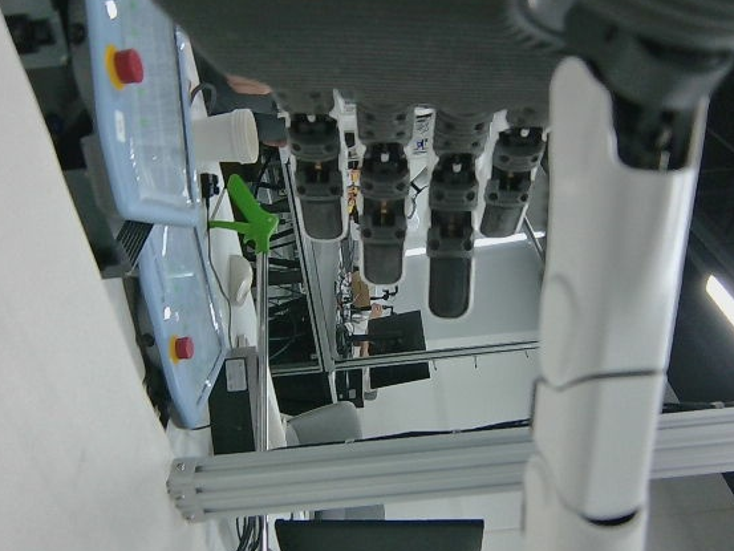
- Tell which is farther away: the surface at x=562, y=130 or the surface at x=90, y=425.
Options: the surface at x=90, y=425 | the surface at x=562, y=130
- the surface at x=90, y=425
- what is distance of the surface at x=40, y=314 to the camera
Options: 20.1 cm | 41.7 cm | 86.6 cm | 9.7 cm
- 41.7 cm
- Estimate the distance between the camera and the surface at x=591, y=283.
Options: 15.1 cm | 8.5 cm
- 8.5 cm
